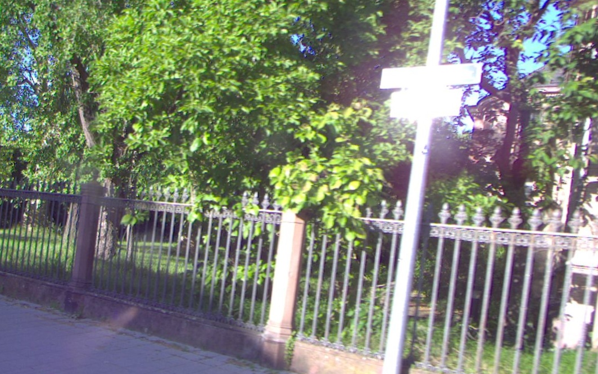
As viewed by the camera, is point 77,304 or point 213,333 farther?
point 77,304

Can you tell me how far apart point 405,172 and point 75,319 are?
7040mm

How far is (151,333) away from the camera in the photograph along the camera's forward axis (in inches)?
295

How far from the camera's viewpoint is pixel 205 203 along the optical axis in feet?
24.6

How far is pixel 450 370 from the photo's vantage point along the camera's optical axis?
19.0ft

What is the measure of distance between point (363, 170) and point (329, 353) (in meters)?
2.02

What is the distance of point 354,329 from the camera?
7.09 m

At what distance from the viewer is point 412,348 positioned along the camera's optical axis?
6085 millimetres

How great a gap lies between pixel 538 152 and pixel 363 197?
3.81 meters

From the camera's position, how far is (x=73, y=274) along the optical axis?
8.30 m

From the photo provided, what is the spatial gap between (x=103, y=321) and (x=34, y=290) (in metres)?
1.77

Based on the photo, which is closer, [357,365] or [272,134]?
[357,365]

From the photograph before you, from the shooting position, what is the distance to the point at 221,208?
735 centimetres

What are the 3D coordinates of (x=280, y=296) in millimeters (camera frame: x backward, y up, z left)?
(-6632, -1265, 226)

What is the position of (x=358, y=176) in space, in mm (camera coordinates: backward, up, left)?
(-6293, 94, -632)

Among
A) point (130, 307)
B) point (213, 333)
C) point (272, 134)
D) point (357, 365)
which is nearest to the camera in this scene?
point (357, 365)

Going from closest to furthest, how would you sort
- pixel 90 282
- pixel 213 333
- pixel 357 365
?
pixel 357 365 → pixel 213 333 → pixel 90 282

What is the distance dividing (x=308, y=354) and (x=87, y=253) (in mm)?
4039

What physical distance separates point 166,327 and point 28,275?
3.34 metres

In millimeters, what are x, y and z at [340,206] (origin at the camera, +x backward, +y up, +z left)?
(-6156, -210, -435)

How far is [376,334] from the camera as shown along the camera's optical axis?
6955 mm

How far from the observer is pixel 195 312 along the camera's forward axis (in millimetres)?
7574

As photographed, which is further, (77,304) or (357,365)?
(77,304)
